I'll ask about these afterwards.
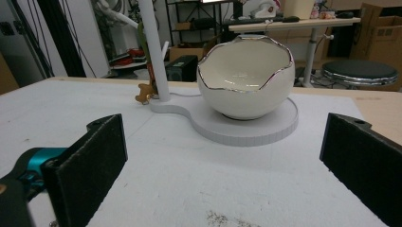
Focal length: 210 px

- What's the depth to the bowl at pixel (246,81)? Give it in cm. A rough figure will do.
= 34
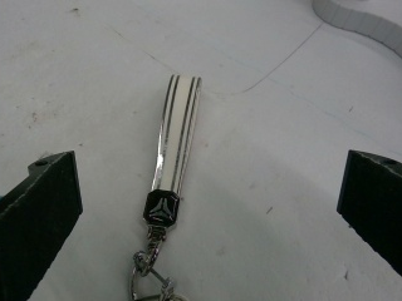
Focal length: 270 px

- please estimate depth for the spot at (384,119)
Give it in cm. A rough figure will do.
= 17
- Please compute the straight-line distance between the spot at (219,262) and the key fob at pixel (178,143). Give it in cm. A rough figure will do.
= 6
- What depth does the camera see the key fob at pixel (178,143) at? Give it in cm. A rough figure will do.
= 14
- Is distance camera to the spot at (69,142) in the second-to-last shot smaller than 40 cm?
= Yes.
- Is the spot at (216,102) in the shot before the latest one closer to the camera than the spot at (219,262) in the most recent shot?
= No.
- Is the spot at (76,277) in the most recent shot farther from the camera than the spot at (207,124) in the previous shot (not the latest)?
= No.
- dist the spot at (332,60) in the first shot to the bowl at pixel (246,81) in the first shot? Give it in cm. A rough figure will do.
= 227
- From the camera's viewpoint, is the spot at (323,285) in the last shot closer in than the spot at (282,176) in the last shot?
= Yes.
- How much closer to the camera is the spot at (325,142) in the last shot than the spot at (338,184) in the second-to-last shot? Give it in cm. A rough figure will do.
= 4
